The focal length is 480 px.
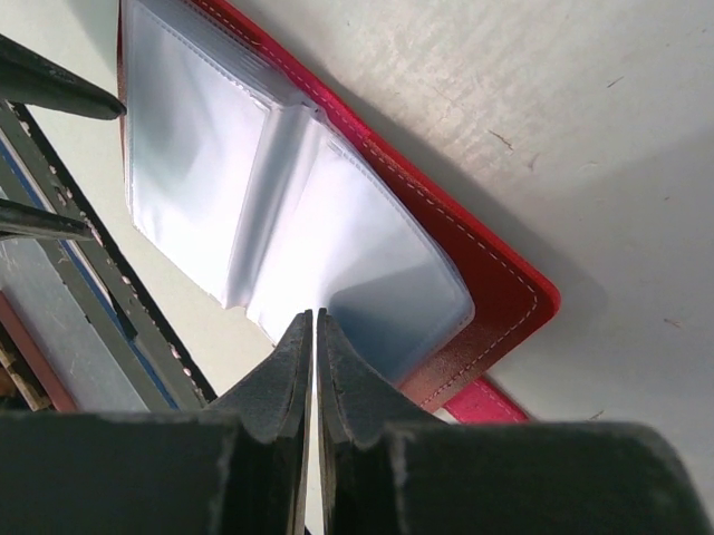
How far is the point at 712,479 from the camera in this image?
0.108m

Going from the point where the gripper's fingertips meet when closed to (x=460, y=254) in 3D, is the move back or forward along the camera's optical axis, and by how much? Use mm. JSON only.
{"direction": "back", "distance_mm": 33}

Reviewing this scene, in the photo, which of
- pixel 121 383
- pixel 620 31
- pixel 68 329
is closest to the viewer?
pixel 620 31

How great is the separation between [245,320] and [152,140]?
0.087 meters

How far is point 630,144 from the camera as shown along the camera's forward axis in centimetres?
8.9

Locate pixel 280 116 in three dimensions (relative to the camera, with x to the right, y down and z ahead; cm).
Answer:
(-1.9, -3.8, 12.0)

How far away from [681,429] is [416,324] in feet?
0.199

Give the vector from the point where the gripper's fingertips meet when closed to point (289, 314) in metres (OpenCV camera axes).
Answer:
(-0.009, -0.001, 0.012)

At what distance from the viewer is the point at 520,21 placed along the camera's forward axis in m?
0.090

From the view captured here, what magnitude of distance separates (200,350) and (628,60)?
0.235m

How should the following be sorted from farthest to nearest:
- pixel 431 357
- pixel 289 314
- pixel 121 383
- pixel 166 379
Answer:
pixel 121 383
pixel 166 379
pixel 289 314
pixel 431 357

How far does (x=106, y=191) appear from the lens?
0.244 meters

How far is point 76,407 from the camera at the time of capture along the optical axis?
625 millimetres

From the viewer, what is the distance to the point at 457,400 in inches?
5.59

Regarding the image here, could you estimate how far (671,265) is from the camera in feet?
0.307

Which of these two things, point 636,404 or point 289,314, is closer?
point 636,404

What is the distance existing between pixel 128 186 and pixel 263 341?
8.5 cm

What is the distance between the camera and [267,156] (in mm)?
129

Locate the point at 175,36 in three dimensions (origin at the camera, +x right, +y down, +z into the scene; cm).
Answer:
(-5.0, -6.3, 12.8)

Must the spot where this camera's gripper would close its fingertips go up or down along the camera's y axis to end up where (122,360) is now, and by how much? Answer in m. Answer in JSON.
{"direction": "down", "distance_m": 0.054}

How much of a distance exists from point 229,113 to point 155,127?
0.040 m

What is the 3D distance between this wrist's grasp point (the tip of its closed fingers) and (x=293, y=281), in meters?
0.014

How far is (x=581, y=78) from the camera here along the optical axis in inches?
3.48

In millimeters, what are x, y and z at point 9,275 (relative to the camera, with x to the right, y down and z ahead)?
(-397, 10, 515)

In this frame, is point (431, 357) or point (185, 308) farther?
point (185, 308)

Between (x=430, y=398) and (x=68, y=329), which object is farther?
(x=68, y=329)

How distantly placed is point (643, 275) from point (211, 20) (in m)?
0.126
